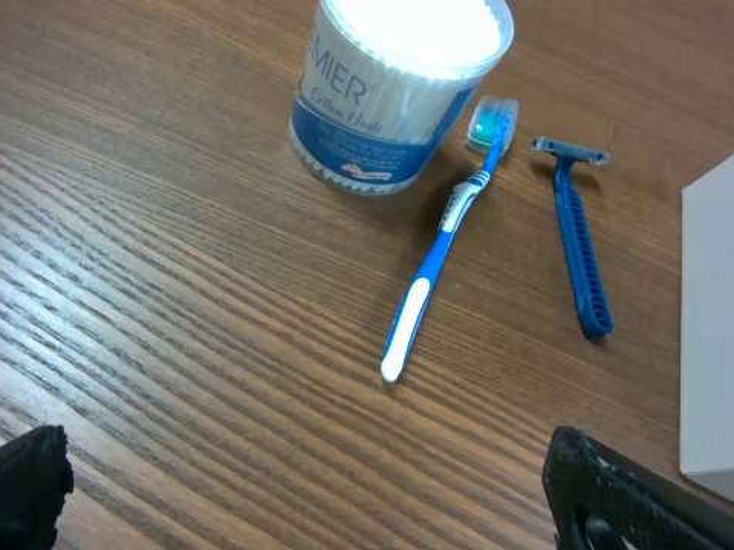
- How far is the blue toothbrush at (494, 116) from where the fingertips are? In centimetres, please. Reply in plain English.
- Distance from the fingertips to the blue toothbrush at (494, 116): 24.8 cm.
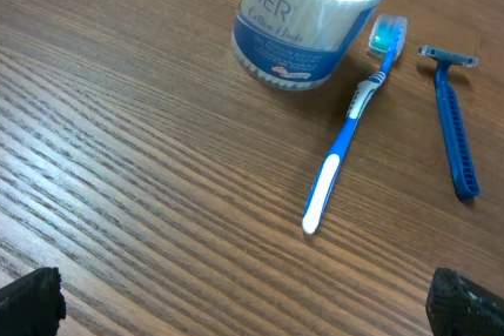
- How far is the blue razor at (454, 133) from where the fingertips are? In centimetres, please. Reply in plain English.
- Distance from the fingertips to the blue razor at (454, 133): 21.3 cm.
